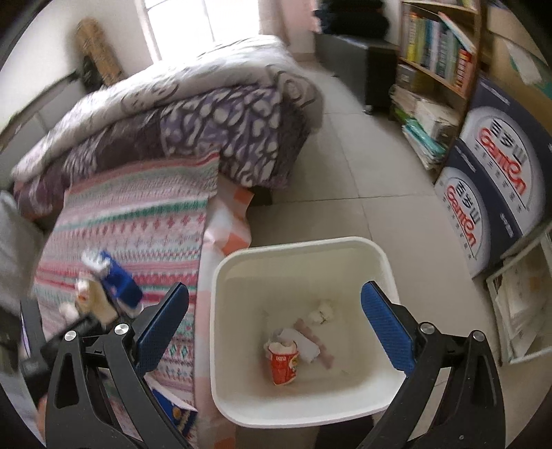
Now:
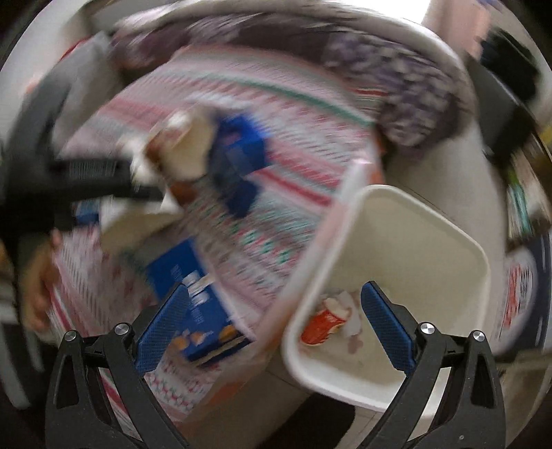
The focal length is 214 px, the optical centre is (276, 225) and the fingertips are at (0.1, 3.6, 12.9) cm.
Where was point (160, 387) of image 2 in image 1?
out of view
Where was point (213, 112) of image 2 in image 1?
[94, 275]
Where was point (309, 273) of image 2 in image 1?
[205, 355]
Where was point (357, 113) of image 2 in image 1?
[195, 197]
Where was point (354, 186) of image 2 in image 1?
[209, 270]
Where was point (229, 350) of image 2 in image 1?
[187, 422]
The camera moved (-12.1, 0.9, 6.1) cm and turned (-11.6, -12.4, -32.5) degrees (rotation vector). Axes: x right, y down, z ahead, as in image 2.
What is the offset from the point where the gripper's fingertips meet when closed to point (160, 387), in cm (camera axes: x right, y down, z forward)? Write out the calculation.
Same point in image 1: out of view, so can't triangulate
Estimated depth ≈ 13.1 cm
Right of the camera ≈ -10.6 cm
Down from the camera ≈ 14.9 cm
Offset = (right, down, depth) − fingertips = (-10.6, 14.9, 13.1) − (0.1, 3.6, 12.9) = (-10.7, 11.3, 0.2) cm
Is that point where the fingertips would close? no
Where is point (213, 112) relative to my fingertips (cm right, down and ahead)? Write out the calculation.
Same point in image 1: (94, 275)
Lens distortion: too large to triangulate
Estimated depth ≈ 18.7 cm
Right of the camera ≈ -6.3 cm
Down from the camera ≈ -11.5 cm
Offset = (right, down, depth) − fingertips = (-6.3, -11.5, 18.7) − (0.1, 3.6, 12.9) = (-6.4, -15.1, 5.8) cm
Is that point where the fingertips would close? no
